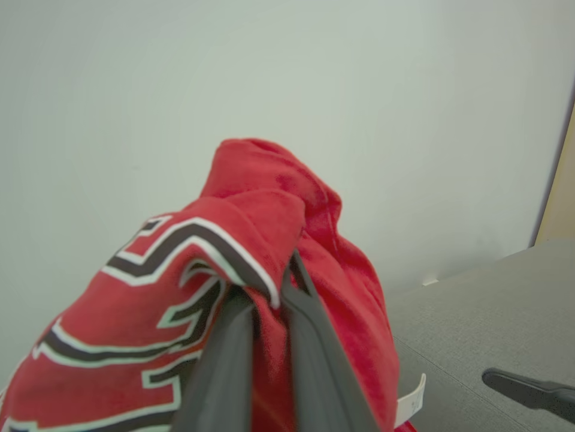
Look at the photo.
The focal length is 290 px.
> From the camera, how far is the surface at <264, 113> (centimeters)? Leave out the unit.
61.1
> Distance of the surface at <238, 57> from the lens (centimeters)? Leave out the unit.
55.5
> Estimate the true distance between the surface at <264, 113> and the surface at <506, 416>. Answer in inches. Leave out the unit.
25.0
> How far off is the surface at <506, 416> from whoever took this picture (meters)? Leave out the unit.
0.389
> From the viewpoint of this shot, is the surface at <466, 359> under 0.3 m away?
no
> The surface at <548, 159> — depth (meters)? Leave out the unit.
1.380
